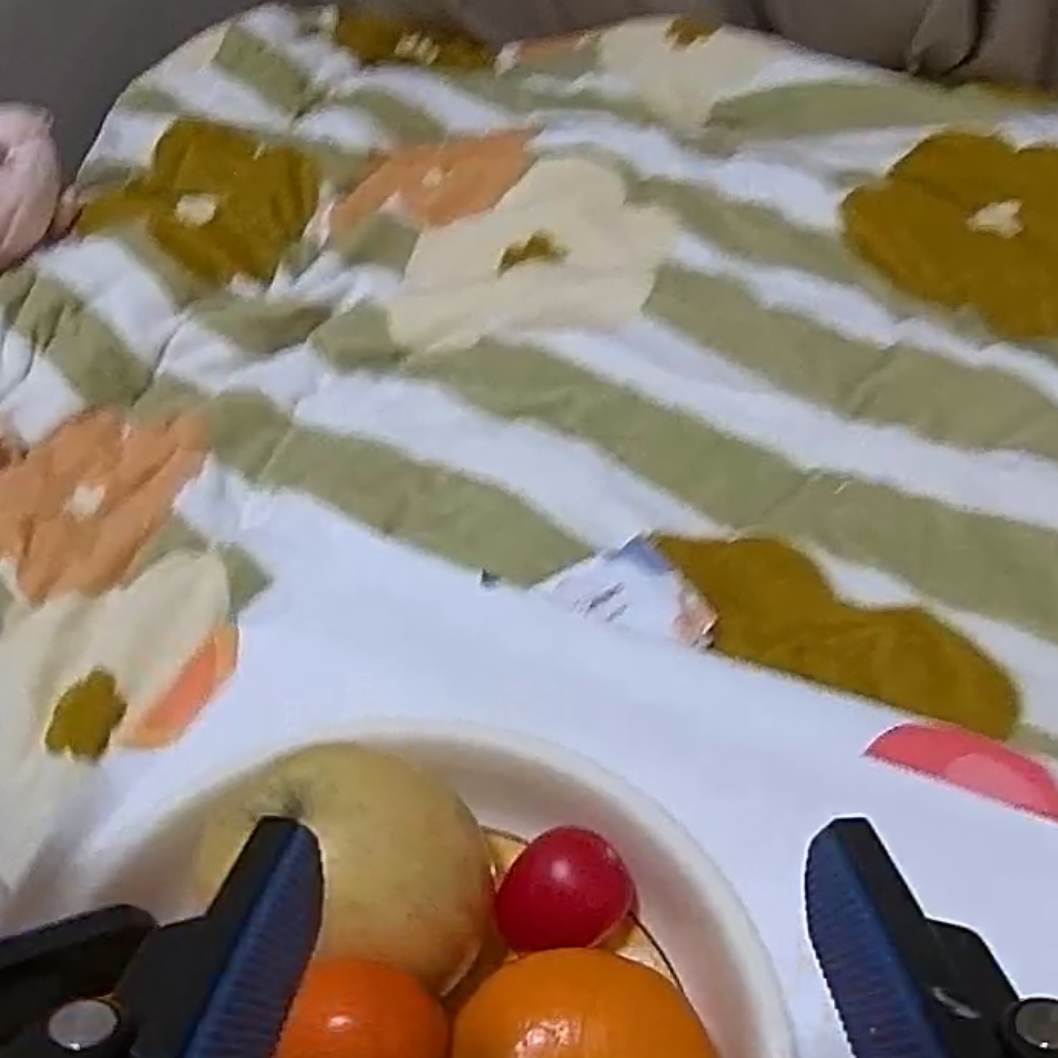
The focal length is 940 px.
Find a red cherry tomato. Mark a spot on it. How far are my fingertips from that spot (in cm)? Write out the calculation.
Where the fingertips would meet: at (561, 858), depth ≈ 12.9 cm
Red cherry tomato: at (565, 888), depth ≈ 21.3 cm
Ahead = object depth − fingertip depth = 21.3 − 12.9 = 8.4 cm
Right of the fingertips ≈ 0.2 cm
Down from the fingertips ≈ 3.1 cm
Distance = √(ahead² + right² + down²) = √(8.4² + 0.2² + 3.1²) = 9.0 cm
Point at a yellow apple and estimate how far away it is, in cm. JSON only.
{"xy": [385, 854], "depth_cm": 19.5}
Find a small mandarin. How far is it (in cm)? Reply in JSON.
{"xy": [361, 1041], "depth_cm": 16.5}
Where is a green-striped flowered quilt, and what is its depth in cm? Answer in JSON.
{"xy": [859, 407], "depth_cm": 61.0}
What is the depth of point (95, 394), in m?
0.782
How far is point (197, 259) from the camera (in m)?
0.843
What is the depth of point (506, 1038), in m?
0.173
